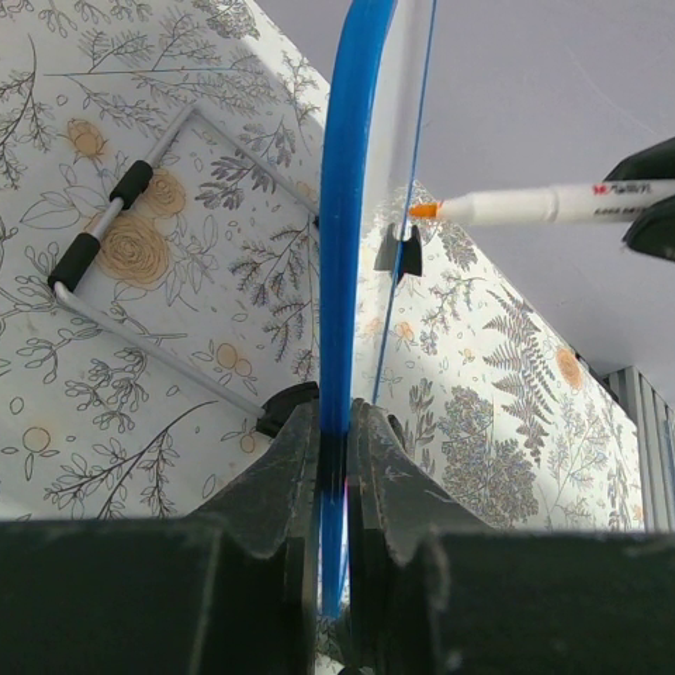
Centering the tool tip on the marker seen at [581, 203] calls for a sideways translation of 6 centimetres right.
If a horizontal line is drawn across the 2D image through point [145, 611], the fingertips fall above it.
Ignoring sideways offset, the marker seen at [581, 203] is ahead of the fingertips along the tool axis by 4 centimetres.
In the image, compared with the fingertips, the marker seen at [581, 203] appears higher.
